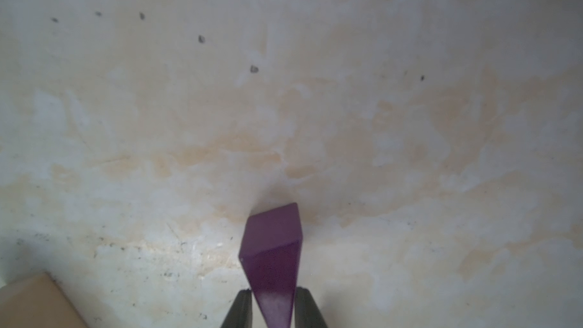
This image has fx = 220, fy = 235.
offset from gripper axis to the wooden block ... left: 0.12 metres, down: 0.02 metres
